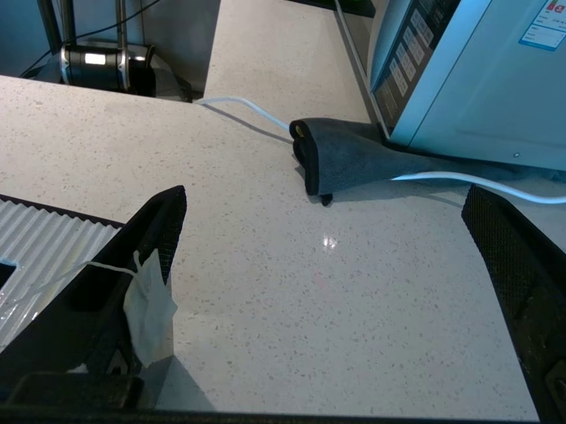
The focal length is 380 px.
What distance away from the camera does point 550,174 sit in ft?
1.68

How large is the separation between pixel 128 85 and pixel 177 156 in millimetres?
880

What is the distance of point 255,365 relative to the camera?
29.2 centimetres

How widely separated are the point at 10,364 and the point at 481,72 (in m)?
0.45

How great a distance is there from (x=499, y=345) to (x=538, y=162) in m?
0.28

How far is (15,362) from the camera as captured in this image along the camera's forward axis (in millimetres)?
65

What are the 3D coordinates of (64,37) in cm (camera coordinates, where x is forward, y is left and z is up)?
(108.8, 61.4, 49.1)

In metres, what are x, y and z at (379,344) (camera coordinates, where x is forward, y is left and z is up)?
(0.320, -0.083, -0.113)

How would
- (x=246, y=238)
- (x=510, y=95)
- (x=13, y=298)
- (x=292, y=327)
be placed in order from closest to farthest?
(x=13, y=298), (x=292, y=327), (x=246, y=238), (x=510, y=95)

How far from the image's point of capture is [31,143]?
1.280 feet

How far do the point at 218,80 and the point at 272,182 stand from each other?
197mm

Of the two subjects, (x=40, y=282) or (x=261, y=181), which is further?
(x=261, y=181)

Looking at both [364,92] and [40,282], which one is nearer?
[40,282]

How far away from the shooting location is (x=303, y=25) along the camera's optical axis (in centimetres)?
67.8

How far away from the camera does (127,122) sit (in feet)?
1.43

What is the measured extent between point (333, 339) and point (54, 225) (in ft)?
0.75

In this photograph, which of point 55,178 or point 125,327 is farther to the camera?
point 55,178

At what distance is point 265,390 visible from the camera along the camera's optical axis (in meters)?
0.28

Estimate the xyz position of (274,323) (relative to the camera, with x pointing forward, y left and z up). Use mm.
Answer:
(316, 7, -93)

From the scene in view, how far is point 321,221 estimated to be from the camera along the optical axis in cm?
39.5

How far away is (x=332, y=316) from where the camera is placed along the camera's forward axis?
1.081 ft

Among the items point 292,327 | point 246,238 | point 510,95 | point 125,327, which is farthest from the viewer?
point 510,95

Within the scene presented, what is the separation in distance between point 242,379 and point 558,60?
43.7 cm
